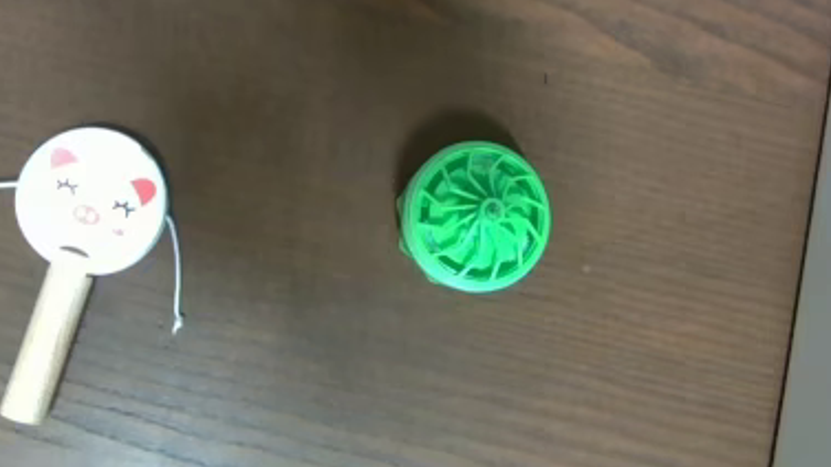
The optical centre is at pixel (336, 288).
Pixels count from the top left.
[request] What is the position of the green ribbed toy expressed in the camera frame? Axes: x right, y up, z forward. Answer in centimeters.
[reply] (4.7, 2.3, 24.1)
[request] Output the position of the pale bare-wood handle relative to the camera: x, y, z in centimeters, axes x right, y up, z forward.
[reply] (-9.2, 0.0, 24.0)
